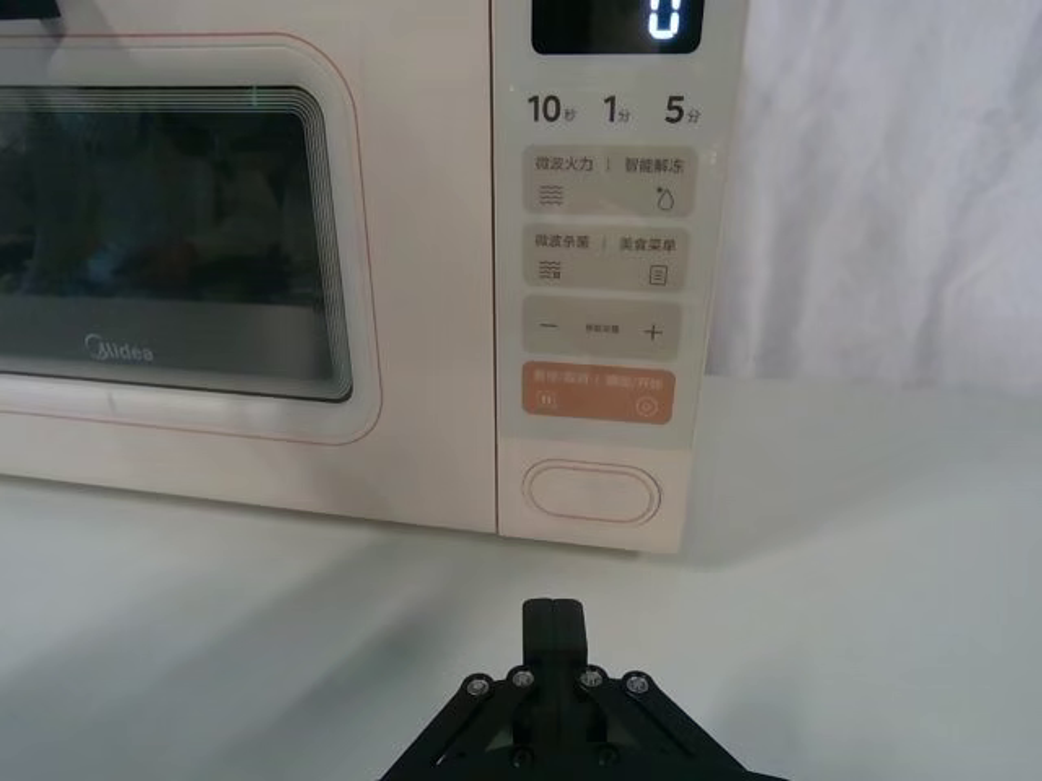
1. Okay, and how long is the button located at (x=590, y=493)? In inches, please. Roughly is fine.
2
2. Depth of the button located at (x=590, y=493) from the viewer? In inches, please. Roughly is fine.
11
